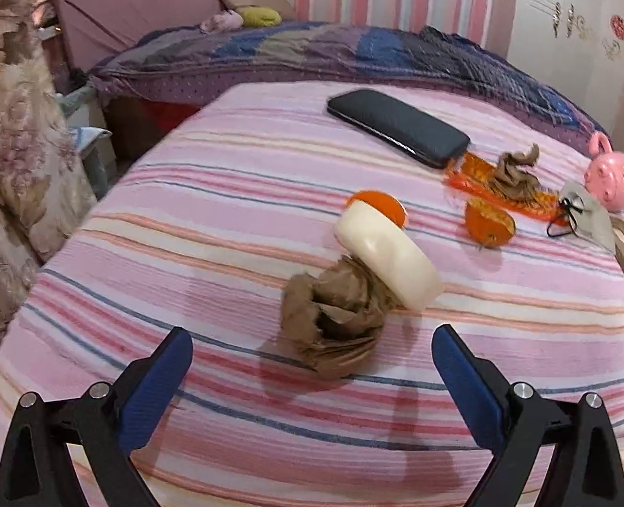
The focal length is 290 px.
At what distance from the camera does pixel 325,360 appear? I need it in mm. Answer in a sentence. Pixel 325,360 lies at roughly 111 mm from the camera.
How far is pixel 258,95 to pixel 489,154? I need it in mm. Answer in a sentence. Pixel 489,154 lies at a distance from pixel 258,95 of about 297 mm.
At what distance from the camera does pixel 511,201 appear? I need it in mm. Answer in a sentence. Along the camera's viewing axis, pixel 511,201 is 218 mm out.
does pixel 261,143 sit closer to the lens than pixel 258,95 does Yes
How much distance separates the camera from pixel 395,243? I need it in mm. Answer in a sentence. Pixel 395,243 has a depth from the camera of 113 mm.
